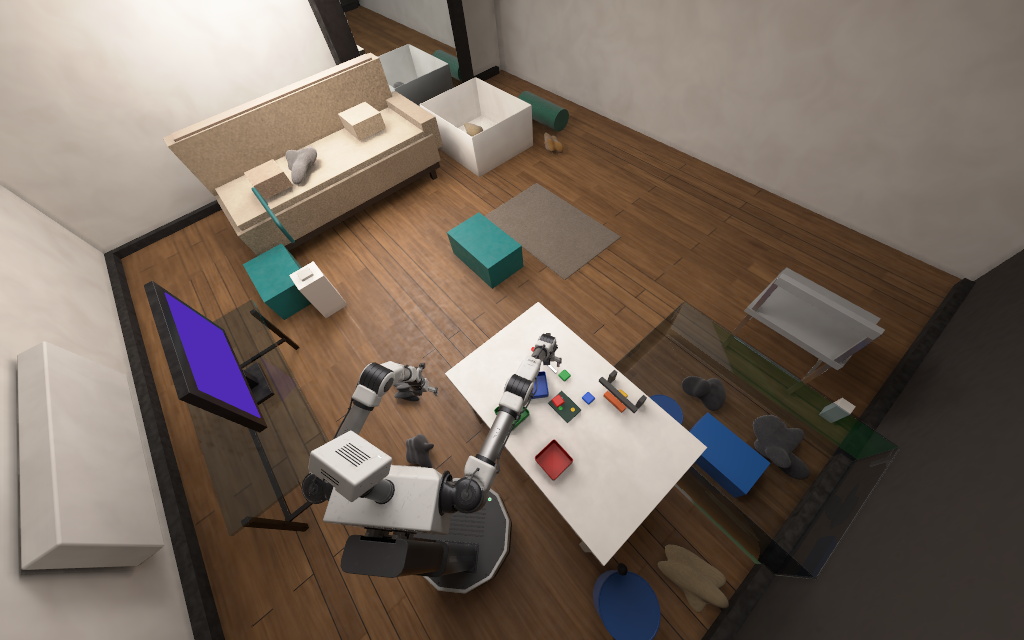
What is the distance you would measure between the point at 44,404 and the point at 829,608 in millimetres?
3912

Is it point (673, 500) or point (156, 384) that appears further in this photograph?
point (156, 384)

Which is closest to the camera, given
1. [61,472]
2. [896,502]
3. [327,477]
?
[327,477]

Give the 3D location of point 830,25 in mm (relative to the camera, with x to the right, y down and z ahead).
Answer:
(2335, -2159, 2633)

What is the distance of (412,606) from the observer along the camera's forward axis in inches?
81.13

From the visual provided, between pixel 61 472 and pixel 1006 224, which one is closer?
pixel 61 472

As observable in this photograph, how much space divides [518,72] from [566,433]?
5573mm

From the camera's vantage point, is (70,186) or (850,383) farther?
(70,186)

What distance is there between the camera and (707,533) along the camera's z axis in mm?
2127

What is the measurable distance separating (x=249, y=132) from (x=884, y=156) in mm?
5463

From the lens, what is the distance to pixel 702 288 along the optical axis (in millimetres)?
3069

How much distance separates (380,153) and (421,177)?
72.6 cm

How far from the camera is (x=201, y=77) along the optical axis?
3.536 metres

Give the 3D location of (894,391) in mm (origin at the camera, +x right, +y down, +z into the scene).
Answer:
(2541, 475, 2386)

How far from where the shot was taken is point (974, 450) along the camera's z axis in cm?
145.6

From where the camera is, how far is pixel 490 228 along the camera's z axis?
3.290 meters

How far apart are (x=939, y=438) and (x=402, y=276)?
366.0 cm

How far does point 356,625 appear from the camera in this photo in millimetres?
2036

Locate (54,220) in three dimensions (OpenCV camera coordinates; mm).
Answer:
(-4436, -965, 3483)

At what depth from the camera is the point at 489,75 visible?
544.9 cm

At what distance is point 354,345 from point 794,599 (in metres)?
3.180

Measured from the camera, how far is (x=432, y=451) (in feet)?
8.281

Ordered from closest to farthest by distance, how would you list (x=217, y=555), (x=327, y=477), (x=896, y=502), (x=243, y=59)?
(x=327, y=477), (x=896, y=502), (x=217, y=555), (x=243, y=59)
